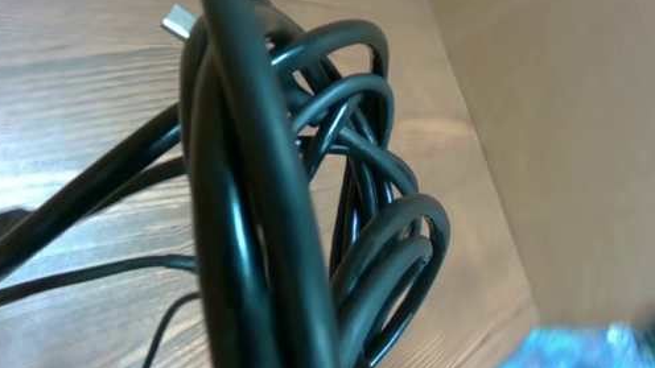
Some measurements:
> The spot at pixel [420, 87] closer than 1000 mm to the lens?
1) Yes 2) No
1
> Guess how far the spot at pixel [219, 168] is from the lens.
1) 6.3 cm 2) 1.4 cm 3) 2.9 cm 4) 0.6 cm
1
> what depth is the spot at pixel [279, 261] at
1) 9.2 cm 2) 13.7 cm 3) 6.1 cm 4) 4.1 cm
3
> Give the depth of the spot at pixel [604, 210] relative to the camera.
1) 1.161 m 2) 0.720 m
2
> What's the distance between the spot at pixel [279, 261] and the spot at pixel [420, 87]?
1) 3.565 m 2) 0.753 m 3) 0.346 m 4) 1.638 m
2
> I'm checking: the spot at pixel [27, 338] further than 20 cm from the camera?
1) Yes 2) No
1
